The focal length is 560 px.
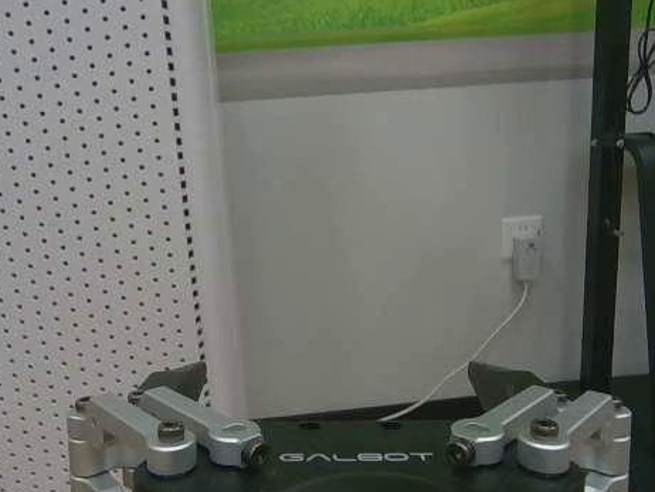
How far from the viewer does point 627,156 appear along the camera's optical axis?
43.26 inches

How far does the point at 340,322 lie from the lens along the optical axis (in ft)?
3.65

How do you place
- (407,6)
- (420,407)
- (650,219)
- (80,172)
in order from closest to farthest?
(80,172) → (650,219) → (407,6) → (420,407)

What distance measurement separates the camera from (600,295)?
1.03 metres

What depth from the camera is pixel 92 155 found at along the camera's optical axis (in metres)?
0.52

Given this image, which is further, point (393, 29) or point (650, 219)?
point (393, 29)

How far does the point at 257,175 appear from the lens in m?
1.03

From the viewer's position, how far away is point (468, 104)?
105.2cm

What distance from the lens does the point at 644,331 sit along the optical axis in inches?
47.20

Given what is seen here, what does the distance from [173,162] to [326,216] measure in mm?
551

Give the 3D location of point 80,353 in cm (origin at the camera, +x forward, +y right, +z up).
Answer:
(56.0, -25.2, -11.0)

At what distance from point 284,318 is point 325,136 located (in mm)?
358

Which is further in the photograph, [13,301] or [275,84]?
[275,84]

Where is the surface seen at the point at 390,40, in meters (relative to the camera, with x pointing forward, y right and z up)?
(1.010, 0.112, 0.371)

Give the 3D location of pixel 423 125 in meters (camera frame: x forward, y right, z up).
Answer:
(1.050, 0.177, 0.225)

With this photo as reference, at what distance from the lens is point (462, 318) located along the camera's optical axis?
44.99 inches

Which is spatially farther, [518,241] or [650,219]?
[518,241]

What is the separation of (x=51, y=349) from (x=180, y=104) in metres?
0.28

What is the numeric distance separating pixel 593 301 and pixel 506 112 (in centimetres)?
38.5

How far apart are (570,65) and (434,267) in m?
0.46

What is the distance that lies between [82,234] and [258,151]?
52.6cm

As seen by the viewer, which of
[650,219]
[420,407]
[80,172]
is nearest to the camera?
[80,172]

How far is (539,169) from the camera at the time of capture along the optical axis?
1.10 metres
